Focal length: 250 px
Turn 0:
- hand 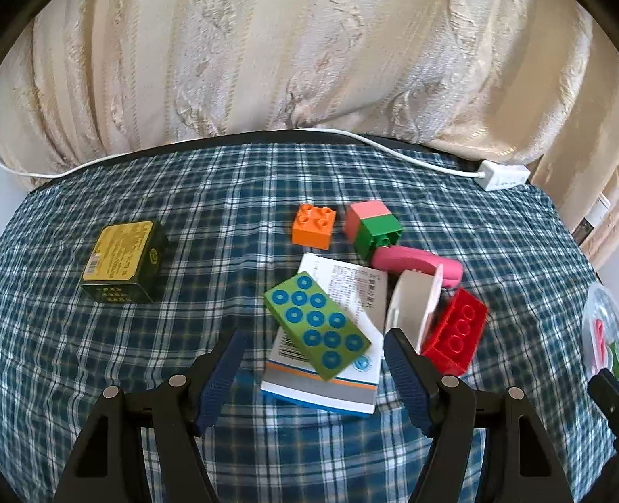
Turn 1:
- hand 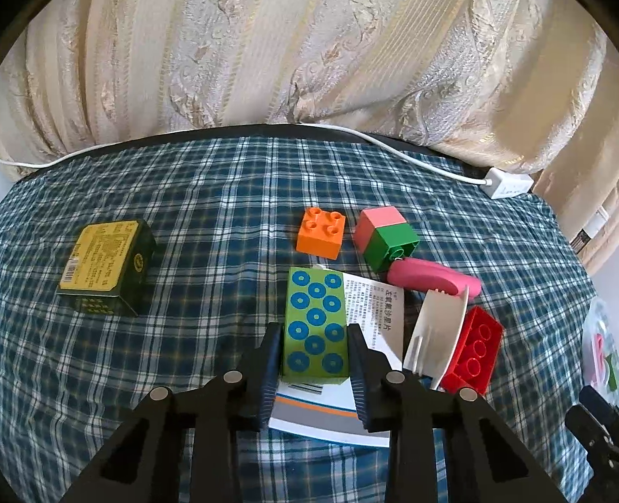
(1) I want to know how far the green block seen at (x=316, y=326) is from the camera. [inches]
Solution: roughly 4.4 in
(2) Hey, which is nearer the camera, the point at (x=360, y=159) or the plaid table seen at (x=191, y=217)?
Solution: the plaid table seen at (x=191, y=217)
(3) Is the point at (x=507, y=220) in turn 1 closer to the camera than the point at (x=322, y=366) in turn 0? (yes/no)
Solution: no
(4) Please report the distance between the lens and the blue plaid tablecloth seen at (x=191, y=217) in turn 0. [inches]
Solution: roughly 8.9 in
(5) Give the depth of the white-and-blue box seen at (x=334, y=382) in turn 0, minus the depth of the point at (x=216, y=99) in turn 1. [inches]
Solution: -6.6 in
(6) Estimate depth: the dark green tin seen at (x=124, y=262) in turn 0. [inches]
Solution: roughly 5.9 in
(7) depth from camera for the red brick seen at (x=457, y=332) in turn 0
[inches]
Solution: roughly 5.6 in
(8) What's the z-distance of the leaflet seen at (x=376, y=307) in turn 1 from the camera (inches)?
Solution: roughly 5.6 in
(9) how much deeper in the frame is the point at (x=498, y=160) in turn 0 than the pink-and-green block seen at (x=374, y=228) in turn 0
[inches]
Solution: roughly 4.3 in
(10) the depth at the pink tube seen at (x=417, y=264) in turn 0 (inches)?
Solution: roughly 6.6 in
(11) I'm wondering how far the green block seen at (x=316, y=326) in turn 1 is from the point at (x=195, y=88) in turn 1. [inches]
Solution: roughly 13.6 in
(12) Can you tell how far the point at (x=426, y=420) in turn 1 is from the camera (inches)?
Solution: roughly 2.0 in
